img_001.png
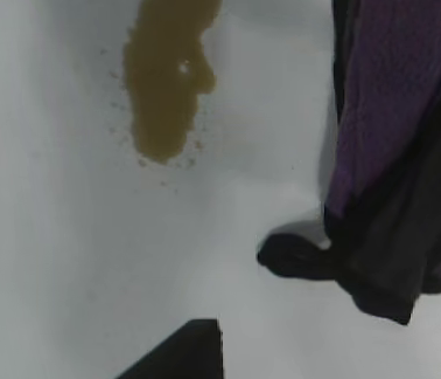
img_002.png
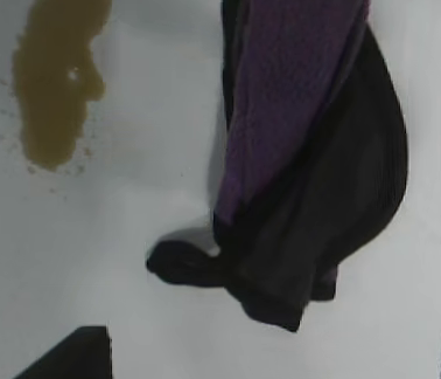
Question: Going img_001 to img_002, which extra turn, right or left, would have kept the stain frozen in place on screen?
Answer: left

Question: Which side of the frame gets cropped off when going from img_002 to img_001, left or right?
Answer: right

